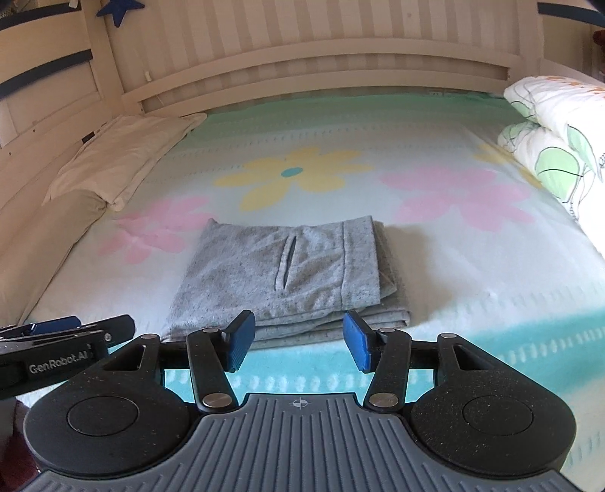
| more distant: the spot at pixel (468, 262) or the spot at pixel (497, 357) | the spot at pixel (468, 262) |
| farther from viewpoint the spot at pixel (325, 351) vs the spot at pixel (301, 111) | the spot at pixel (301, 111) |
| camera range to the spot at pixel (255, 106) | 1.061 metres |
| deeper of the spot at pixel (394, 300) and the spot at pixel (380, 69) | the spot at pixel (380, 69) |
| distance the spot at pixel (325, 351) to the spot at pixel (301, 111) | 0.904 metres |
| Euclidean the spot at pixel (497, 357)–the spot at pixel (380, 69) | 1.110 metres |
